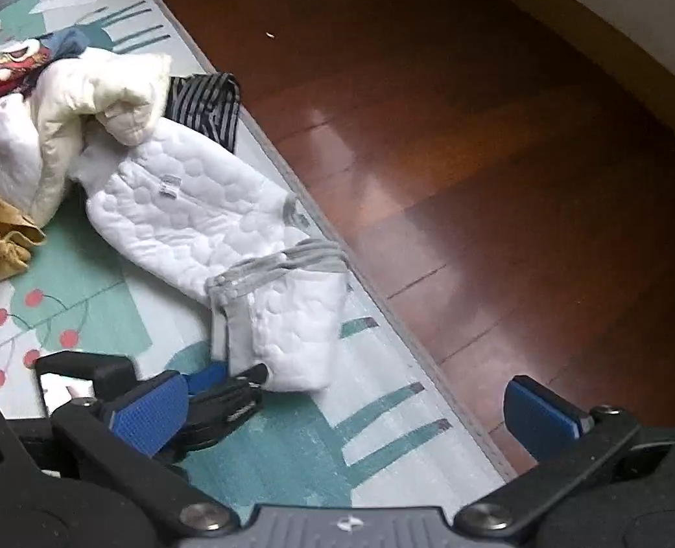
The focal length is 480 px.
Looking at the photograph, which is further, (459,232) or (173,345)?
(459,232)

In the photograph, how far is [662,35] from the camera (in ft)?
2.120

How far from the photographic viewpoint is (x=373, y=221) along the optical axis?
551 millimetres

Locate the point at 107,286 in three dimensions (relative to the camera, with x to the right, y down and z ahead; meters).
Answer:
(-0.252, 0.015, 0.486)

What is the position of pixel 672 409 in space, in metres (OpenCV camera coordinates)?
(0.387, 0.160, 0.446)

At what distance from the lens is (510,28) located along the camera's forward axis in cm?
82.2

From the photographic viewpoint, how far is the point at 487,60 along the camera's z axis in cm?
75.0

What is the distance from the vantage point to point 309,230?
538 millimetres

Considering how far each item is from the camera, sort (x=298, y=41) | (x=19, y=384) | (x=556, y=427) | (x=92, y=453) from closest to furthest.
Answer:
(x=92, y=453), (x=556, y=427), (x=19, y=384), (x=298, y=41)

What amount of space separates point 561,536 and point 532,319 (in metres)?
0.484

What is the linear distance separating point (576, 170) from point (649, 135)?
230 mm

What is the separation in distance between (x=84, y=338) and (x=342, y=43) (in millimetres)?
603

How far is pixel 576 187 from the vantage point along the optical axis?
0.606m

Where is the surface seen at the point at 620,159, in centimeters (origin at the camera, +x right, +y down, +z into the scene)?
(44.3, -17.9, 64.9)

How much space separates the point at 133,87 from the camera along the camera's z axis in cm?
44.3

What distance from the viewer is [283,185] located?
56.6 cm

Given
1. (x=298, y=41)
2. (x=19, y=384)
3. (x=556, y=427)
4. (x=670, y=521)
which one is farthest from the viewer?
(x=298, y=41)

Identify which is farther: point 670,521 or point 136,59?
point 136,59

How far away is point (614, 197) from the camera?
604 millimetres

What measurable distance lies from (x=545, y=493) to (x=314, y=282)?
1.237 ft

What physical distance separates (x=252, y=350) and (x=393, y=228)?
0.226m

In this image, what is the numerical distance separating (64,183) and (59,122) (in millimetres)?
77
